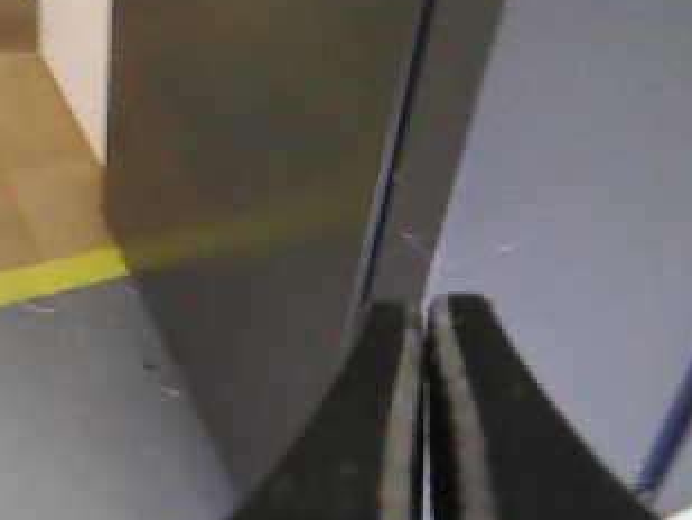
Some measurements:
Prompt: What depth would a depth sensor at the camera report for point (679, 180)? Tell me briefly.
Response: The camera is 86.4 cm from point (679, 180).

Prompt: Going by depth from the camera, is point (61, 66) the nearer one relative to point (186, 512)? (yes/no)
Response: No.

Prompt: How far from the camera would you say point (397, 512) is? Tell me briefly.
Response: Maybe 8.2 cm.

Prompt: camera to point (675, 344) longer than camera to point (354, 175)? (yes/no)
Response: Yes.

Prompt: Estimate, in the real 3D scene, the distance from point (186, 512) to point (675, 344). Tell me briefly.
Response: My estimate is 58.1 cm.

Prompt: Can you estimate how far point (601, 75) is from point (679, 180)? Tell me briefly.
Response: That's roughly 17.7 cm.

